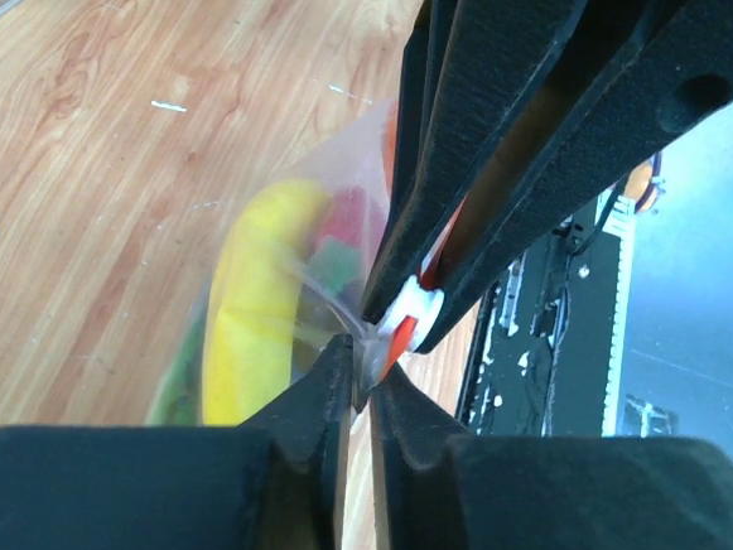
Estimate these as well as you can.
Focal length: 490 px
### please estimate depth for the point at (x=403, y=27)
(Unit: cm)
roughly 48.9 cm

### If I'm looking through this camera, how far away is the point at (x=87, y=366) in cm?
roughly 31.8 cm

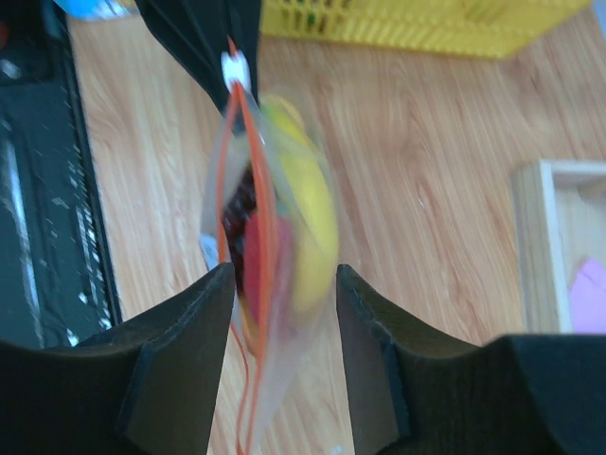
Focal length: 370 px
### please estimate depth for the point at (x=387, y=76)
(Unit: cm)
roughly 46.5 cm

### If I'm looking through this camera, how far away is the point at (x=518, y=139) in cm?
roughly 47.7 cm

